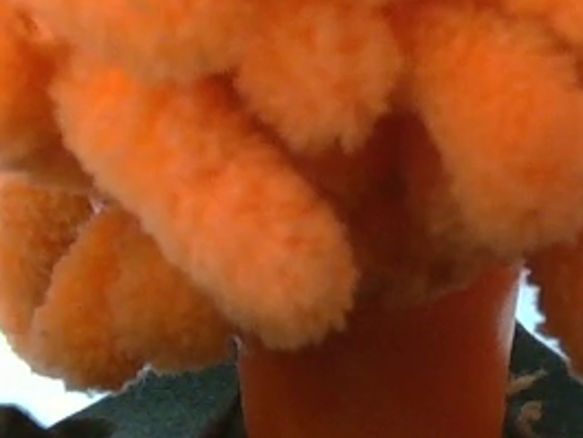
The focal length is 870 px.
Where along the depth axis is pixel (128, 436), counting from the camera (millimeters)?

roughly 82 mm

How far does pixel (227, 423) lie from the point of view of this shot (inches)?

roughly 4 in

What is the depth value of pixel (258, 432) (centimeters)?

roughly 9 cm

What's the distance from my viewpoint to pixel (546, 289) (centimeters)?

roughly 7 cm

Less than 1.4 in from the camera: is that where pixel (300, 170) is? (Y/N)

N

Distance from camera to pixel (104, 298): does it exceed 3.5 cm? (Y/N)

Y

